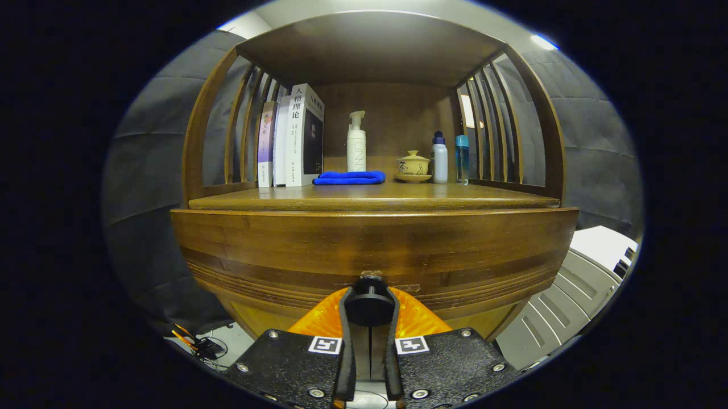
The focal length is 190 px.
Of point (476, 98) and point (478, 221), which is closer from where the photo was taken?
point (478, 221)

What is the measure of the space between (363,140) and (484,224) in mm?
339

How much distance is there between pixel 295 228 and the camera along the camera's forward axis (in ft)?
0.50

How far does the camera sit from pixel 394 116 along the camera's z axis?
1.518ft

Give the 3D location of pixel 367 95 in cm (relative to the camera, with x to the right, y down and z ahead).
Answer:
(-0.6, -39.1, 44.5)

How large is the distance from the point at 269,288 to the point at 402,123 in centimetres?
52.9

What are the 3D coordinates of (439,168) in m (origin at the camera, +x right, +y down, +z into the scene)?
(0.160, -0.114, 0.395)

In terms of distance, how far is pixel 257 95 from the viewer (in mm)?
287

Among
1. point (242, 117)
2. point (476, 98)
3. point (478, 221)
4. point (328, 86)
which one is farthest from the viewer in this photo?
point (328, 86)

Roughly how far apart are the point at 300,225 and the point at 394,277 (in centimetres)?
9.8

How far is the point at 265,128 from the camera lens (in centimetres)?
32.8

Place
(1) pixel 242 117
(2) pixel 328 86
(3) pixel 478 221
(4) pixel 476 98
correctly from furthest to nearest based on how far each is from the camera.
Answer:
1. (2) pixel 328 86
2. (4) pixel 476 98
3. (1) pixel 242 117
4. (3) pixel 478 221

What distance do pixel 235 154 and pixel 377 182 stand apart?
29.8 centimetres

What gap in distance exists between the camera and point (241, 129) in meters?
0.28

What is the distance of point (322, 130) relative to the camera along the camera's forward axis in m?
0.46

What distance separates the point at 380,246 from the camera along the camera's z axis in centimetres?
15.2

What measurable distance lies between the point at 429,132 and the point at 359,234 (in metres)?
0.47

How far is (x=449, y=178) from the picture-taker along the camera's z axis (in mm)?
502

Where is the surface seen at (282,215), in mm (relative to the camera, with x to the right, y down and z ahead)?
(-76, 4, 150)

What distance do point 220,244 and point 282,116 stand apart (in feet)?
1.05

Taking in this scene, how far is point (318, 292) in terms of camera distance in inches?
6.41

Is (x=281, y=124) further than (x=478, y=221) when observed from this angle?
Yes

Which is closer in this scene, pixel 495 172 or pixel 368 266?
pixel 368 266
